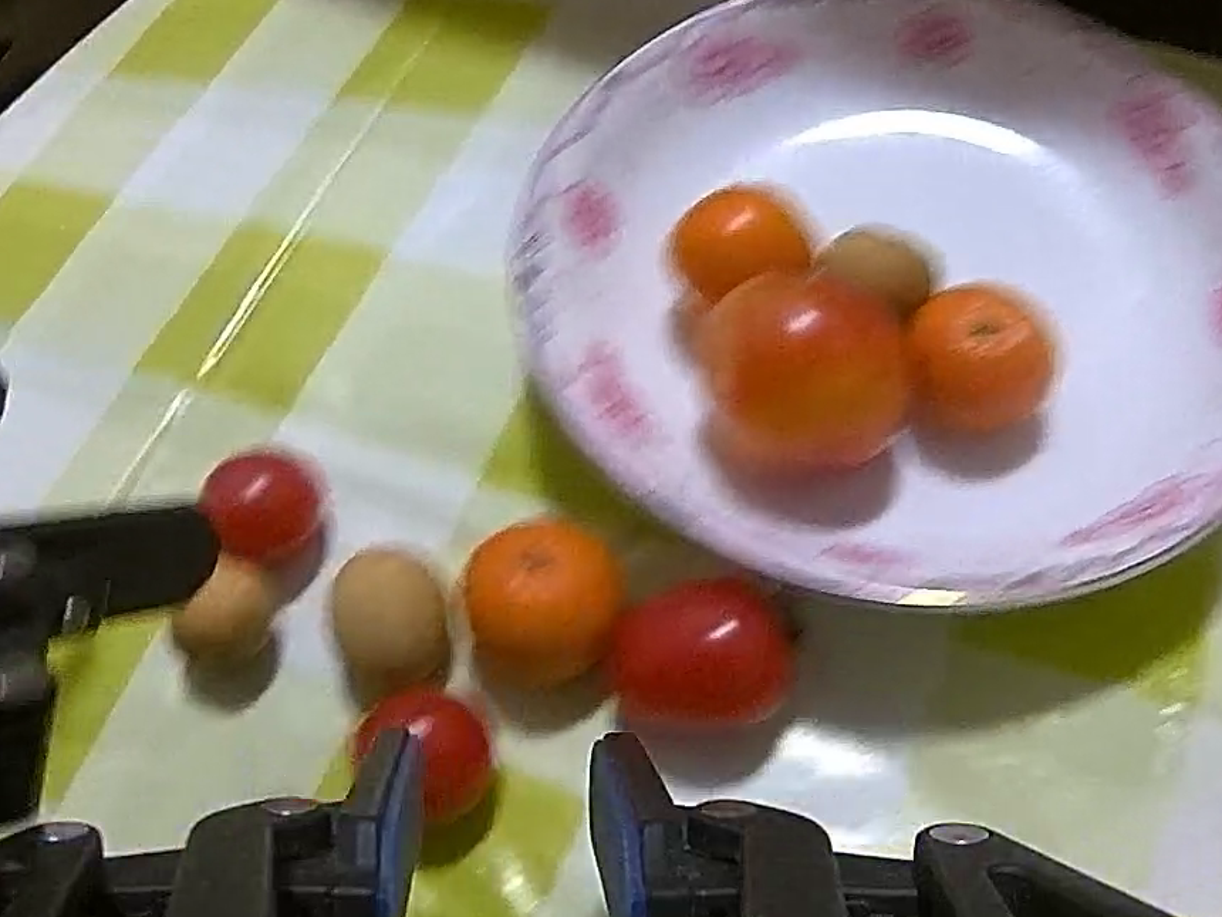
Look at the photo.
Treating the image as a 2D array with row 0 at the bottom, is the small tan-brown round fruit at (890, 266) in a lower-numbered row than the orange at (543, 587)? no
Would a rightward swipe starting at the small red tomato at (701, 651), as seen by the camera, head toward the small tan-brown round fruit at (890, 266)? yes
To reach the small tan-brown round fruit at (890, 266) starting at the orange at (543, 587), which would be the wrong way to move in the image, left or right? left
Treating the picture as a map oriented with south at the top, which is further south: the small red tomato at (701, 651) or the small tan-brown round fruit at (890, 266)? the small tan-brown round fruit
